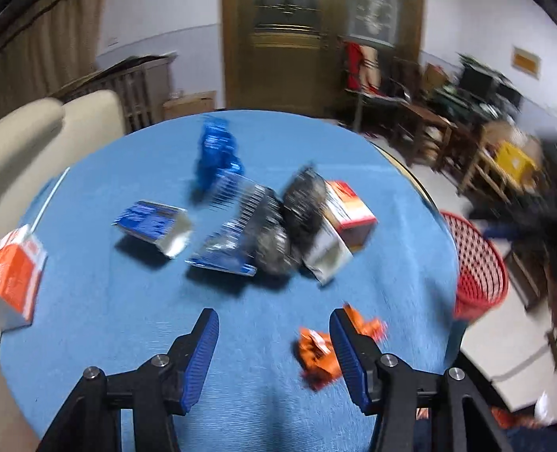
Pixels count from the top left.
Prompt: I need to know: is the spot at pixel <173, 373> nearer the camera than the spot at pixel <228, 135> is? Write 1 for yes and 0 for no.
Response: 1

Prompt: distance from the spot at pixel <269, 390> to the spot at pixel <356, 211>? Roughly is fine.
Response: Approx. 198 mm

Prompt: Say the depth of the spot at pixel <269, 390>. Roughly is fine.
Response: Approx. 159 mm

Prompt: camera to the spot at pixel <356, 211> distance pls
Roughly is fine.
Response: Approx. 256 mm

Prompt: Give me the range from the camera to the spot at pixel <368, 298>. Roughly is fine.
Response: Approx. 226 mm

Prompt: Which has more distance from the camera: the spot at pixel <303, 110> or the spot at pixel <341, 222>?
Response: The spot at pixel <303, 110>

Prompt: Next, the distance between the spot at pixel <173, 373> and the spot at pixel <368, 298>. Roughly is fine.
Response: Approx. 208 mm

